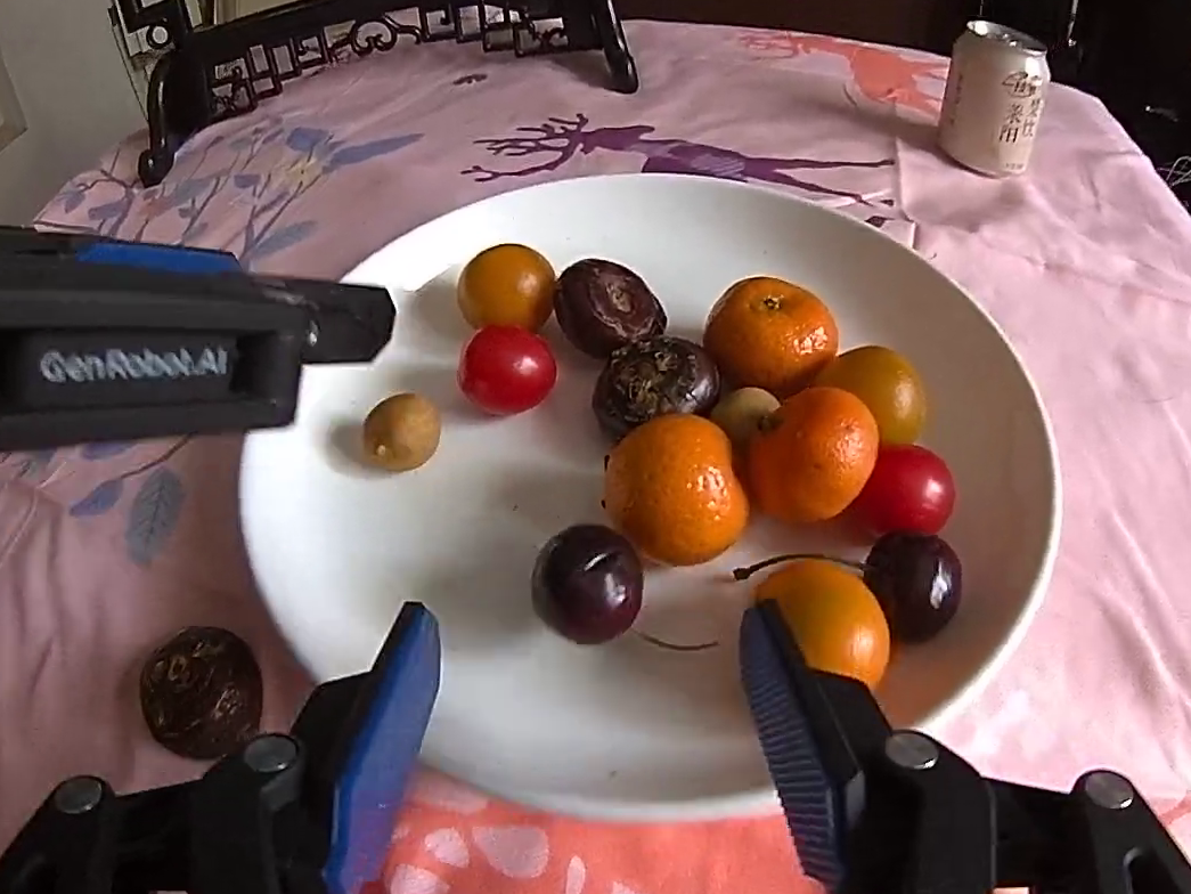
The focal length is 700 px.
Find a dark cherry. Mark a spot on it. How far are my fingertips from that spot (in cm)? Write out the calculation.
Where the fingertips would meet: pixel (600, 633), depth ≈ 12.9 cm
Dark cherry: pixel (588, 573), depth ≈ 16.5 cm
Ahead = object depth - fingertip depth = 16.5 - 12.9 = 3.6 cm
Right of the fingertips ≈ -0.2 cm
Down from the fingertips ≈ -0.5 cm
Distance = √(ahead² + right² + down²) = √(3.6² + (-0.2)² + (-0.5)²) = 3.6 cm
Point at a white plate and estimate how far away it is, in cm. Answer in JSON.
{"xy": [626, 728], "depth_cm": 16.4}
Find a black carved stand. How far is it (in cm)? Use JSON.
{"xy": [531, 7], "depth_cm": 47.1}
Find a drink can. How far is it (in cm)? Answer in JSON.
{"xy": [1000, 73], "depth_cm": 31.9}
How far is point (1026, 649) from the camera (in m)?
0.172
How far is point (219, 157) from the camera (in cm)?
44.3
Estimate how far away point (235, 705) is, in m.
0.165
